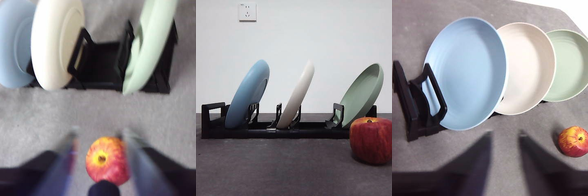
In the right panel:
- How far to the left or right of where the gripper is pointing is the green plate at (x=572, y=64)?
- Right: 18.0 cm
- For alignment with the white plate at (x=528, y=67), would you move the gripper left or right?
- Right
- Ignoring left-right and up-down, how far ahead of the fingers along the gripper's pointing direction is the white plate at (x=528, y=67)?
- 28.6 cm
- How far do I shift left or right to line up with the apple at (x=575, y=141)?
- Right: 16.3 cm
- Along the line the hand is pointing, how far ahead of the fingertips does the apple at (x=575, y=141) lie?
- 25.4 cm
- tcp to the green plate at (x=572, y=64) along the approach axis, how far
- 39.0 cm
